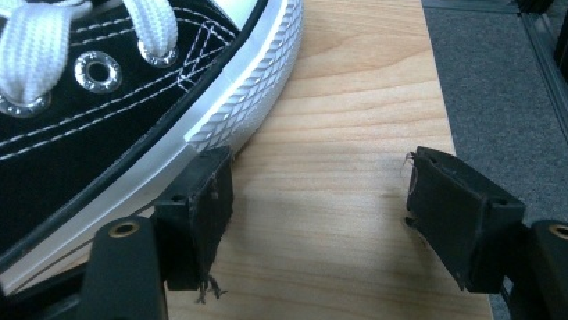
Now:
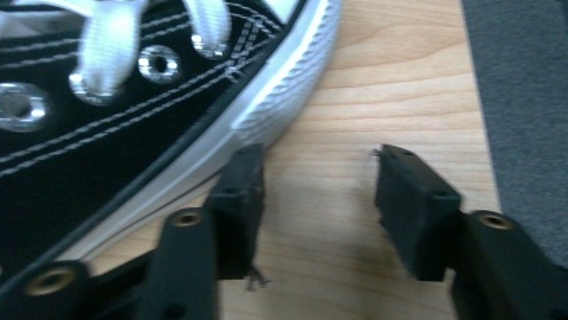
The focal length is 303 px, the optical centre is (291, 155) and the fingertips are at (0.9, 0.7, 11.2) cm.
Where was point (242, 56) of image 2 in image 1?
[193, 63]
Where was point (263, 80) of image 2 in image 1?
[217, 88]
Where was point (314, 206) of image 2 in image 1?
[280, 221]
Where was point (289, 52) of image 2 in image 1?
[248, 60]
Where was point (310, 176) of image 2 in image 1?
[275, 189]
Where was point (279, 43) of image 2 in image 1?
[237, 51]
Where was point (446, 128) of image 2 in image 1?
[413, 136]
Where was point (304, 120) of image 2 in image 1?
[268, 131]
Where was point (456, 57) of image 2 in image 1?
[421, 65]
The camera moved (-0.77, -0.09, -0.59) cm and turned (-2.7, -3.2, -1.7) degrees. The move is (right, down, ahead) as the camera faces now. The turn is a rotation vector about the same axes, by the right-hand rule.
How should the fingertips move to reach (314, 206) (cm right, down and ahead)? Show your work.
Same point in image 1: (280, 221)
Lens distortion: small
Without the rotation = (280, 221) rotated by (2.7, 3.2, 1.7) degrees = (295, 206)
Parallax in x = 295 − 314 = -19 px
Pixels from centre = 295 − 291 = 4 px
Depth = (focal length × move right − pixels from centre × move ahead) / parallax = (303 × (-0.77) − 4 × (-0.59)) / (-19) = (-233.31 − (-2.36)) / (-19) = -230.95 / (-19) = 12.2 cm
Right of the camera = (x − centre x) × depth / focal length = (314 − 291) × 12.2 / 303 = 0.9 cm
Down from the camera = (y − centre y) × depth / focal length = (206 − 155) × 12.2 / 303 = 2.1 cm
Offset = (right, down, depth) − fingertips = (0.9, 2.1, 12.2) − (0.9, 0.7, 11.2) = (0.0, 1.4, 1.0) cm
Would closing now pinch that exact spot? maybe
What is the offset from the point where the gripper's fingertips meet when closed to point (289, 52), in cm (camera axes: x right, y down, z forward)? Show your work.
Same point in image 1: (248, 60)
Lens distortion: small
Without the rotation = (248, 60) rotated by (2.7, 3.2, 1.7) degrees = (268, 44)
Parallax in x = 268 − 289 = -21 px
Pixels from centre = 268 − 291 = -23 px
Depth = (focal length × move right − pixels from centre × move ahead) / parallax = (303 × (-0.77) − (-23) × (-0.59)) / (-21) = (-233.31 − 13.57) / (-21) = -246.88 / (-21) = 11.8 cm
Right of the camera = (x − centre x) × depth / focal length = (289 − 291) × 11.8 / 303 = -0.1 cm
Down from the camera = (y − centre y) × depth / focal length = (52 − 155) × 11.8 / 303 = -4.0 cm
Offset = (right, down, depth) − fingertips = (-0.1, -4.0, 11.8) − (0.9, 0.7, 11.2) = (-1.0, -4.7, 0.6) cm
Would closing now pinch that exact spot? no
